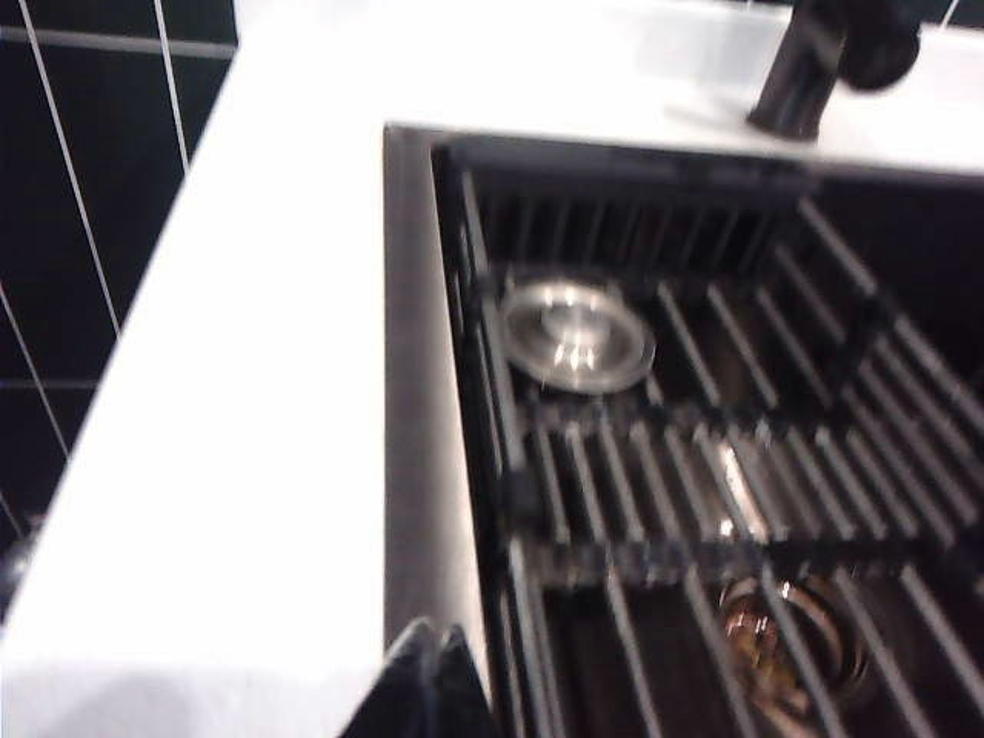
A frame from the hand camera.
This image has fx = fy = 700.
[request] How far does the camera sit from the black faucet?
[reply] 36.4 cm.
